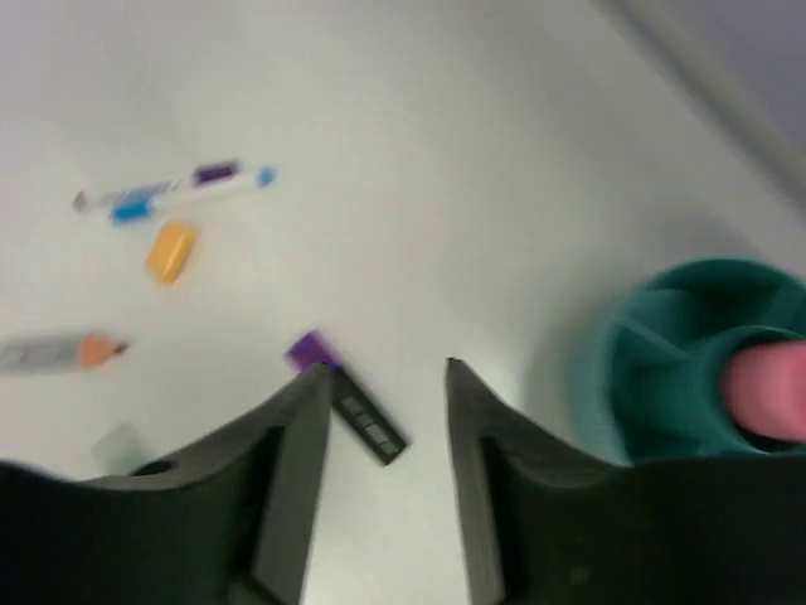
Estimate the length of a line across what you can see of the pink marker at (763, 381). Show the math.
Real span: about 4.1 cm
Opposite edges: (763, 344), (763, 435)
Span in the image = 435 - 344 = 91 px
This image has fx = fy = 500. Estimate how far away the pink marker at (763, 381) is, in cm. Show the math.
Distance from the camera = focal length * real span / span in the image = 500 * 4.1 / 91 = 22.5 cm
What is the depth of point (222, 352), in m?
0.358
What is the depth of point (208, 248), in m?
0.374
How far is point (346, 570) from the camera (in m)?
0.329
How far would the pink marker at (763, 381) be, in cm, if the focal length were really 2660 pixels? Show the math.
Distance from the camera = focal length * real span / span in the image = 2660 * 4.1 / 91 = 119.8 cm
